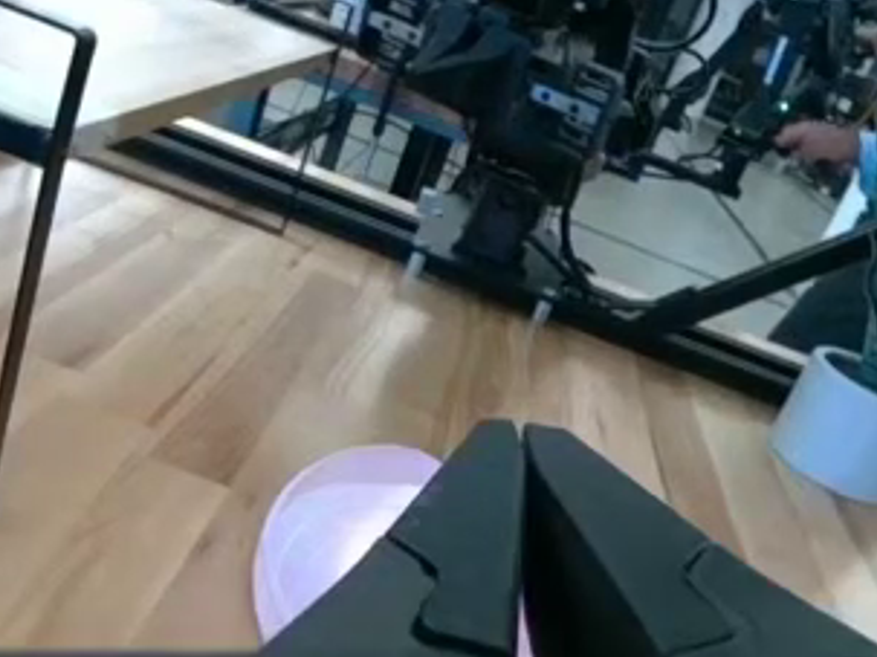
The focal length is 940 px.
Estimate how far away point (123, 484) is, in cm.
38.3
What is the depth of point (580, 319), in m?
0.777
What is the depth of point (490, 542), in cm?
7.5
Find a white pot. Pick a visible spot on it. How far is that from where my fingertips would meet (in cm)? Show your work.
Where the fingertips would meet: pixel (537, 470), depth ≈ 11.0 cm
White pot: pixel (852, 438), depth ≈ 64.7 cm
Ahead = object depth − fingertip depth = 64.7 − 11.0 = 53.7 cm
Right of the fingertips ≈ 26.8 cm
Down from the fingertips ≈ 7.2 cm
Distance = √(ahead² + right² + down²) = √(53.7² + 26.8² + 7.2²) = 60.4 cm
